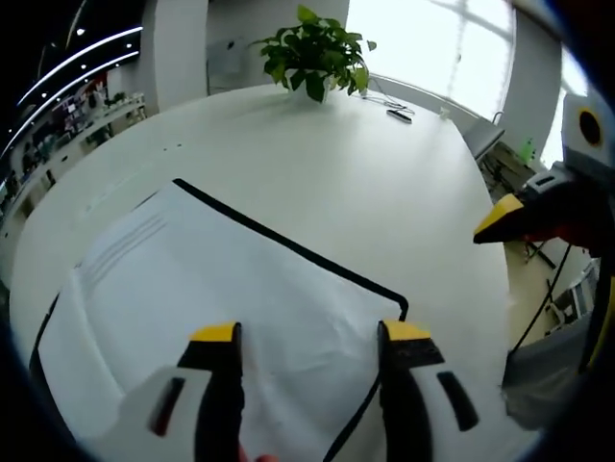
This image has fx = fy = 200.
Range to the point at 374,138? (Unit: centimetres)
40 cm.
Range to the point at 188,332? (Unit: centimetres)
11 cm.
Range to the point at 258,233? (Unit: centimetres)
18 cm.
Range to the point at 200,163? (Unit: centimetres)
27 cm.
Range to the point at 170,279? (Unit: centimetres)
13 cm.
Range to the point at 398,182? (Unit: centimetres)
28 cm.
